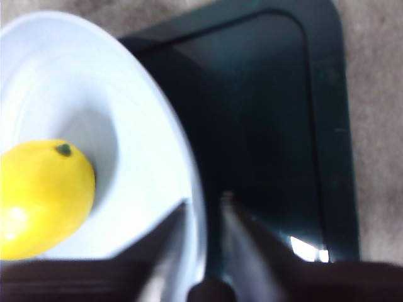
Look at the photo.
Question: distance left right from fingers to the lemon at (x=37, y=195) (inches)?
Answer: For the lemon at (x=37, y=195): 3 inches to the left.

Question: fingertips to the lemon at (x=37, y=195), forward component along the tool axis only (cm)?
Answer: Around 1 centimetre forward.

